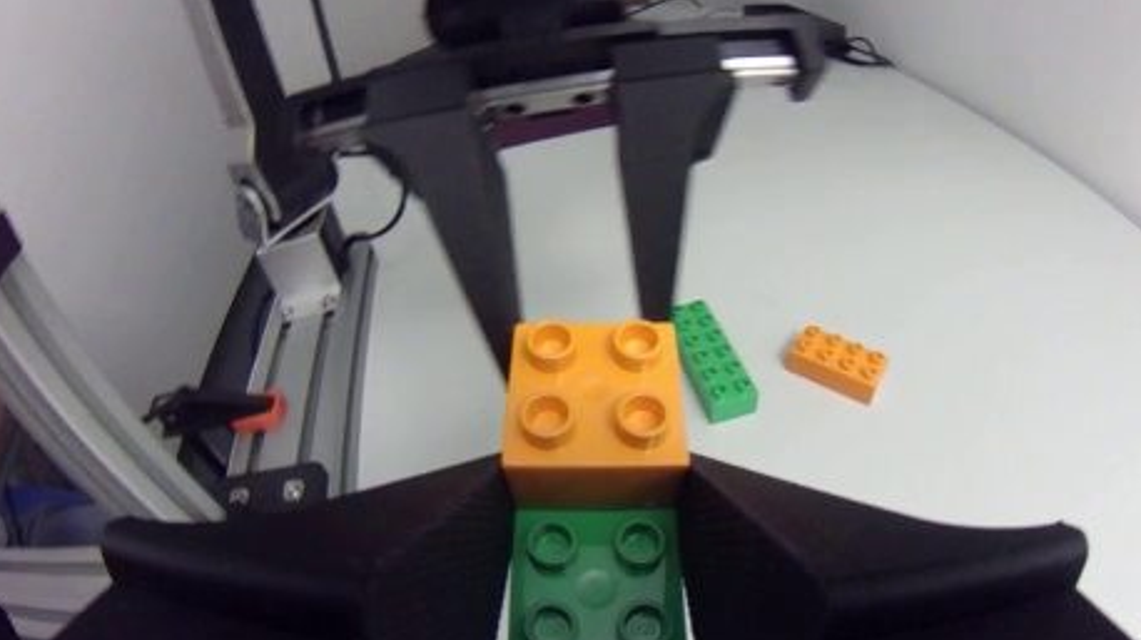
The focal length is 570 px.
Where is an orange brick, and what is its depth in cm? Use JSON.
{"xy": [594, 422], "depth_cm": 9.8}
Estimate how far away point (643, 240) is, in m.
0.133
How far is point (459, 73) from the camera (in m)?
0.133
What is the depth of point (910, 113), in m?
0.722
